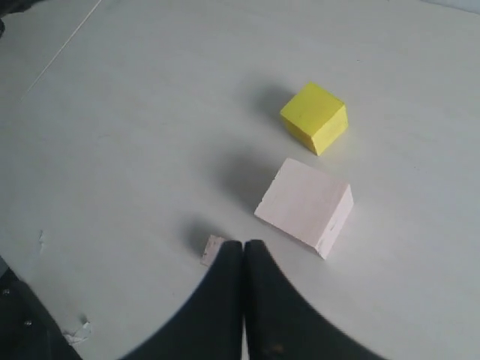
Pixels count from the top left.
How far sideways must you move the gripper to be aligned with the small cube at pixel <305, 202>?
Right: 7.6 centimetres.
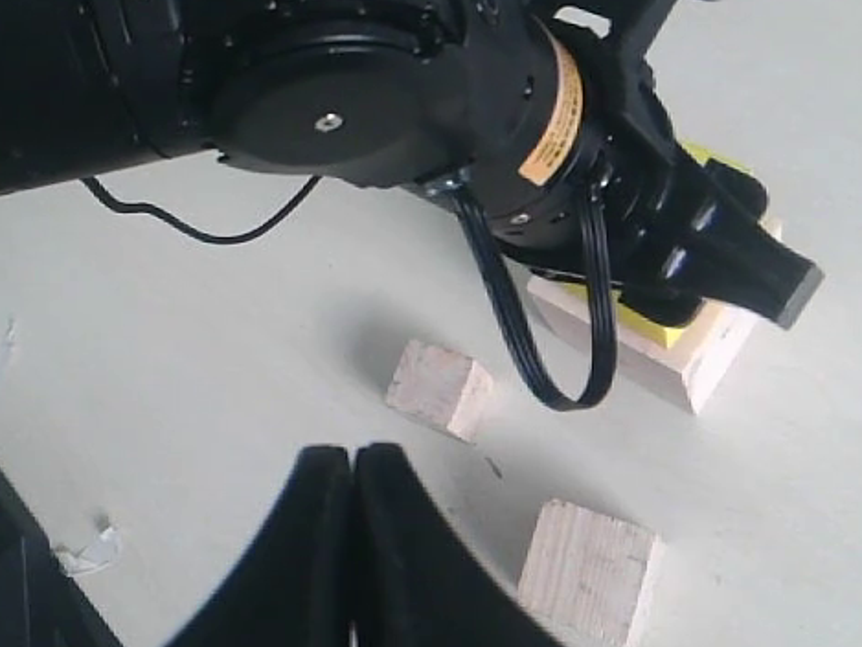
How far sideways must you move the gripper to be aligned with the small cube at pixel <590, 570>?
Right: 11.1 centimetres.
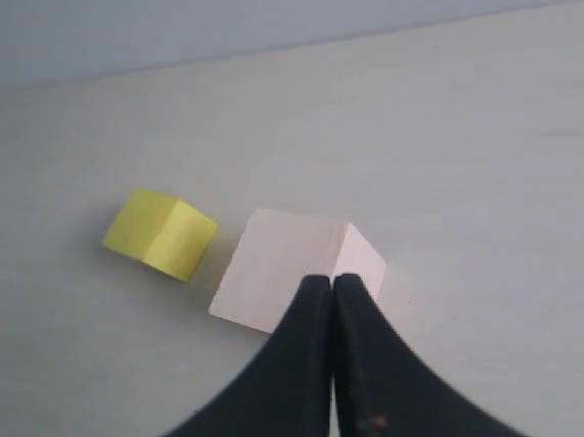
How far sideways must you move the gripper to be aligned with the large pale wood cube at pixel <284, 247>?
Left: 2.6 centimetres.
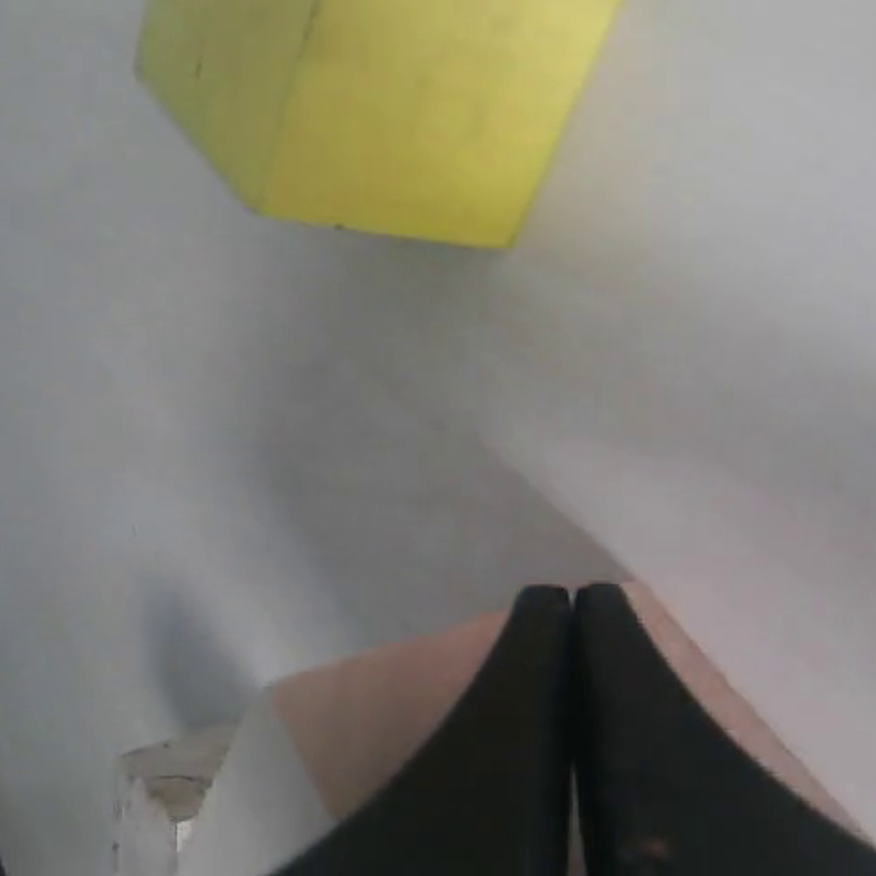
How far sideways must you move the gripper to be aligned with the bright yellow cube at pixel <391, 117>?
Left: 3.1 centimetres.
